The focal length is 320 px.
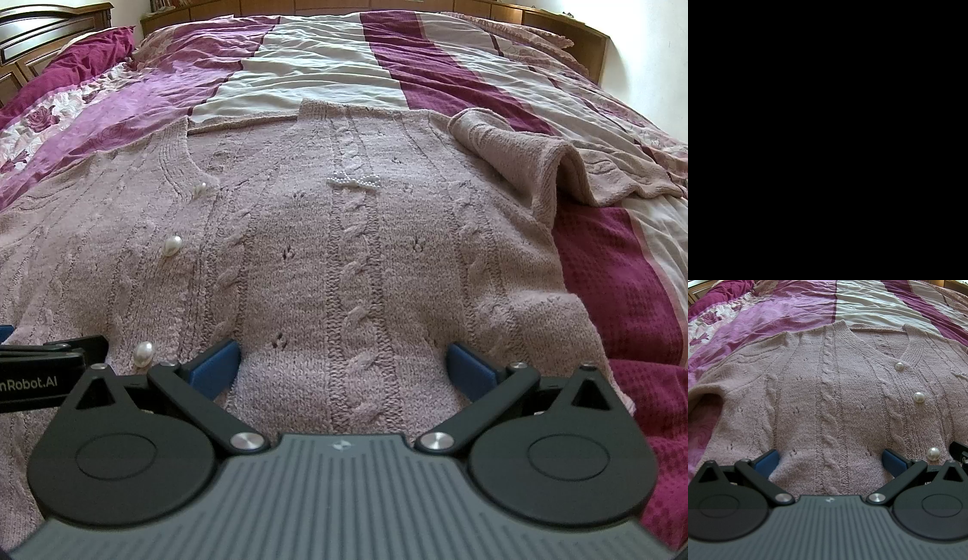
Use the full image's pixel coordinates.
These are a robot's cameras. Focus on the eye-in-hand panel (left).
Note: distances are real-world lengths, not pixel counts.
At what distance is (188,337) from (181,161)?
202 millimetres

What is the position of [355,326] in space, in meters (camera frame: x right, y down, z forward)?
(0.005, 0.026, 0.142)

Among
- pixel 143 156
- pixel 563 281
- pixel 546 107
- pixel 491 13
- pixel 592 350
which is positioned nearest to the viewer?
pixel 592 350

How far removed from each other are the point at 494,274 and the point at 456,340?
46 mm

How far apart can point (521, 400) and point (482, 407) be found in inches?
0.53

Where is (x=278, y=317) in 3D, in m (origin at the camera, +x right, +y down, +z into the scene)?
(-0.030, 0.022, 0.145)

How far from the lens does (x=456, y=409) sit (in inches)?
4.64

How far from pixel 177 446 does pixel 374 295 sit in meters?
0.116

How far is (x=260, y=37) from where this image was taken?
72.3cm

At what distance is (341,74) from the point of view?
421 millimetres

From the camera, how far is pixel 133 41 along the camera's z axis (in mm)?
890

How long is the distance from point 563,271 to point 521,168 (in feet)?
0.246

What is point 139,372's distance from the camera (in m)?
0.123

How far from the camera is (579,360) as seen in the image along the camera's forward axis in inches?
4.53

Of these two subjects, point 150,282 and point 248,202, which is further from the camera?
point 248,202

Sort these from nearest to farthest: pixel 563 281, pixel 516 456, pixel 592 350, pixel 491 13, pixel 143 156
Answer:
1. pixel 516 456
2. pixel 592 350
3. pixel 563 281
4. pixel 143 156
5. pixel 491 13

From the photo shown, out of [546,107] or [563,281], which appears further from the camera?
[546,107]

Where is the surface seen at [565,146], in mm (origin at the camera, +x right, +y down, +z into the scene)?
(146, -79, 162)

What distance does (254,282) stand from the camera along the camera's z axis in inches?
6.25

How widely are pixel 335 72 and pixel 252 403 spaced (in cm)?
51.7

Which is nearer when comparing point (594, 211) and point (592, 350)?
point (592, 350)

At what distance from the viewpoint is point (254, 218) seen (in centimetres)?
19.0

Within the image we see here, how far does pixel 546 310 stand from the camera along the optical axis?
137 mm
